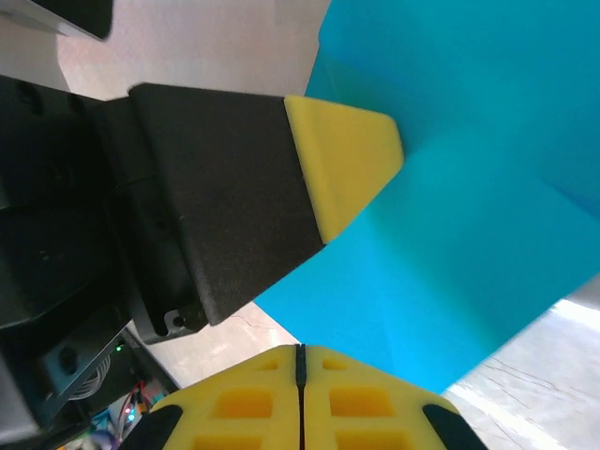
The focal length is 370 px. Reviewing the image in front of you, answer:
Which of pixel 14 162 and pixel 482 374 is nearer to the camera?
pixel 14 162

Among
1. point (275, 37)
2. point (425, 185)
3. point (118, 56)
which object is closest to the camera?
point (425, 185)

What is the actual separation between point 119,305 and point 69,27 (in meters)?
0.08

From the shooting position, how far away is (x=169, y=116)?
0.08m

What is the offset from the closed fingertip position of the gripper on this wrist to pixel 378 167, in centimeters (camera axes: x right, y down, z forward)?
(2.0, -5.1, 0.4)

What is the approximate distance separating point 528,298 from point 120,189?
10.9cm

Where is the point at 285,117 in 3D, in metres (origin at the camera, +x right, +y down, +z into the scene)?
(-0.002, -0.023, 0.079)

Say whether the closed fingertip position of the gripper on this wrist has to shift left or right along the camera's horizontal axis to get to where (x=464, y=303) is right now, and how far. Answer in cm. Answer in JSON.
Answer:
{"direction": "right", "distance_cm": 5.0}

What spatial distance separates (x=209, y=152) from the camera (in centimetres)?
8.0

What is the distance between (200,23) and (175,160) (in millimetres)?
106

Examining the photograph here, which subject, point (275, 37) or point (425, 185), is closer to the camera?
point (425, 185)

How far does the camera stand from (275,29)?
0.13 metres

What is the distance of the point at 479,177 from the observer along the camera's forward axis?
9.7 cm

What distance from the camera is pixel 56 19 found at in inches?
3.75

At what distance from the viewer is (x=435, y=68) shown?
95 millimetres

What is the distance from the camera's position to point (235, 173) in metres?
0.08

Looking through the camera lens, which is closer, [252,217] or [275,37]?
[252,217]

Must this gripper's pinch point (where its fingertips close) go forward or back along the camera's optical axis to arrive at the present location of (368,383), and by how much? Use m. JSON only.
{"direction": "back", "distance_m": 0.023}

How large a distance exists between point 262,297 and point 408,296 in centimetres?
8.9

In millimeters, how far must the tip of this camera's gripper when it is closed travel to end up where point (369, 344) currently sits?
64

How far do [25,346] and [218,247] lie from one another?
41mm

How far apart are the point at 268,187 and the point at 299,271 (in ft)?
0.29

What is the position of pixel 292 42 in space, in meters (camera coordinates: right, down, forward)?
(-0.001, -0.063, 0.126)

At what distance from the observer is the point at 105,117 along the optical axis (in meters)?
0.08

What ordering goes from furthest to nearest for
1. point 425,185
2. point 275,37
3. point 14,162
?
point 275,37 > point 425,185 > point 14,162

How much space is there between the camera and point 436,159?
10.3 centimetres

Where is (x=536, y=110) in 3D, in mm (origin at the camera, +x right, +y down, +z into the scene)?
(55, -26, 83)
